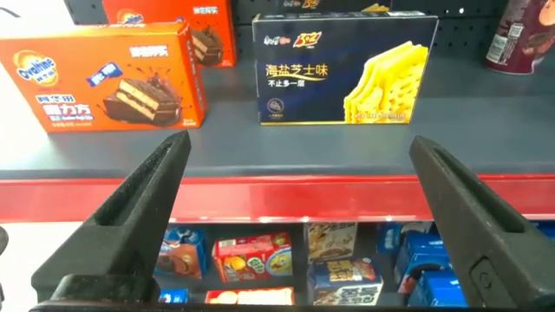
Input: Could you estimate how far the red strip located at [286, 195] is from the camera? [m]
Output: 0.249 m
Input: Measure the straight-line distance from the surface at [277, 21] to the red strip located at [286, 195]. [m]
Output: 0.150 m
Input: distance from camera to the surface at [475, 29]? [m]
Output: 0.459 m
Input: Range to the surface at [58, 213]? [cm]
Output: 26.7 cm
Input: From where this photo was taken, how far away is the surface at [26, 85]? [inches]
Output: 11.0 in
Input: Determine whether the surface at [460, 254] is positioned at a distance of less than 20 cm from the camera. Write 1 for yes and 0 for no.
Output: 1
